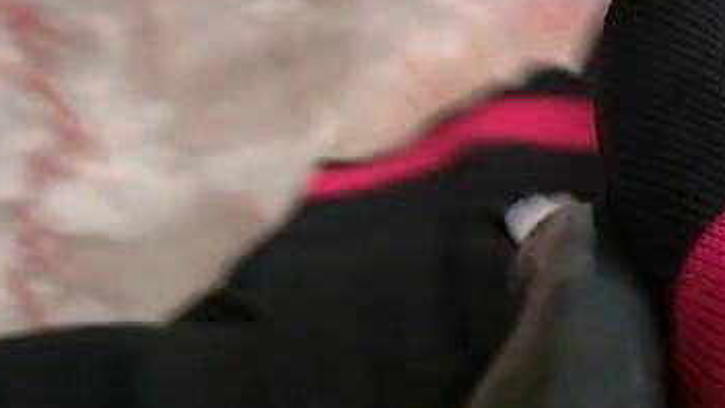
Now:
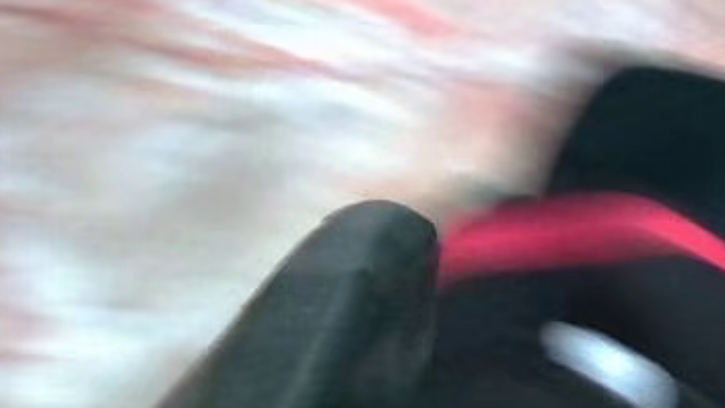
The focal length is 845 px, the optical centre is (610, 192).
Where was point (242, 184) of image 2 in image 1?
[301, 48]
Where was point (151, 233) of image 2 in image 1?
[206, 81]
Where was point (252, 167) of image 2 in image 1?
[313, 35]
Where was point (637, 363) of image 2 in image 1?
moved
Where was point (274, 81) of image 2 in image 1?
out of view
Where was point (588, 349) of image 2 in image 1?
moved
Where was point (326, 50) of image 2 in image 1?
out of view
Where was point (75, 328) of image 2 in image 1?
[120, 154]
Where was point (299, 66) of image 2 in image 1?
out of view
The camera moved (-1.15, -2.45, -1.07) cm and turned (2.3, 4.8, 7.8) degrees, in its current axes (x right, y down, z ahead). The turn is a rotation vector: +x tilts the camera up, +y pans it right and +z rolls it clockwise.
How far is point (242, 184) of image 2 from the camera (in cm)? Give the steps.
Match in image 1: (301, 48)
Lens distortion: small
With the camera's turn undone = (301, 48) rotated by (-2.3, -4.8, -7.8) degrees = (205, 127)
Shift in y = 127 - 184 = -57 px
Pixels from centre = 127 - 192 = -65 px
Depth = (focal length * move down - pixels from centre * move ahead) / shift = (845 * (-2.45) - (-65) * (-1.07)) / (-57) = (-2070.25 - 69.55) / (-57) = -2139.8 / (-57) = 37.5 cm
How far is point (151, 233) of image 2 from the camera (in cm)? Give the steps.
Match in image 1: (206, 81)
Lens distortion: small
With the camera's turn undone = (206, 81) rotated by (-2.3, -4.8, -7.8) degrees = (107, 174)
Shift in y = 174 - 233 = -59 px
Pixels from centre = 174 - 192 = -18 px
Depth = (focal length * move down - pixels from centre * move ahead) / shift = (845 * (-2.45) - (-18) * (-1.07)) / (-59) = (-2070.25 - 19.26) / (-59) = -2089.51 / (-59) = 35.4 cm
